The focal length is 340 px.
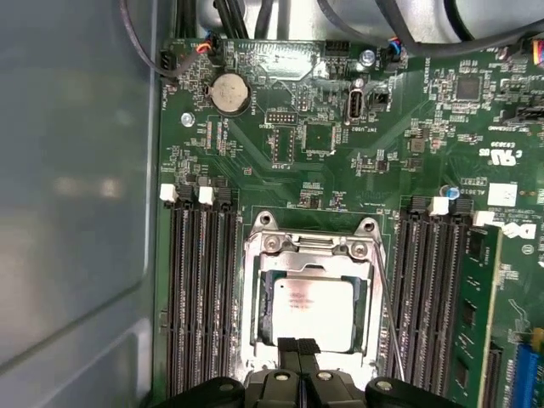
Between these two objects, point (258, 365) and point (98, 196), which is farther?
point (258, 365)

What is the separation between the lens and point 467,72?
0.169 m

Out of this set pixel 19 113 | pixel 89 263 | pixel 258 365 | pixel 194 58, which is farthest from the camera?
pixel 258 365

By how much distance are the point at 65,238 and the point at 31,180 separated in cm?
2.6

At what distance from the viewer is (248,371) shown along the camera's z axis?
0.635 ft

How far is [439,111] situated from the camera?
6.78 inches

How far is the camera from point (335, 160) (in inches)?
7.07

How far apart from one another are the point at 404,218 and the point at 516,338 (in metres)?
0.089

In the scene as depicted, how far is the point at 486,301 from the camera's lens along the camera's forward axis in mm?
149

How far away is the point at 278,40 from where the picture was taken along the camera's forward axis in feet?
0.582

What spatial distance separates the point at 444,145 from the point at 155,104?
6.14 inches

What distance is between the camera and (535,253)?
173mm

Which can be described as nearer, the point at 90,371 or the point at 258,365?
the point at 90,371

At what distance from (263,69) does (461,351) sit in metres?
0.177

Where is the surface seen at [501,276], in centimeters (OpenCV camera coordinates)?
(12.2, 3.6, 17.6)

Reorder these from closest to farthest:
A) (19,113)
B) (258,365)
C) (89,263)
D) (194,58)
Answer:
1. (19,113)
2. (89,263)
3. (194,58)
4. (258,365)

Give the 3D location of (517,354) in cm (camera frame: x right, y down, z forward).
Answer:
(13.2, 7.8, 17.8)

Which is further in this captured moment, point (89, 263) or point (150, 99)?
point (150, 99)

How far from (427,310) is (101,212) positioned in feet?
0.554

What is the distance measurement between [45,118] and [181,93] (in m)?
0.085

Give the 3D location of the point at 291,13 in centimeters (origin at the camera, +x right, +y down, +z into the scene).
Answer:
(1.2, -11.1, 18.9)

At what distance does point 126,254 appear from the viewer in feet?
0.551

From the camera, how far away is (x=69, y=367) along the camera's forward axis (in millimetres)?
130
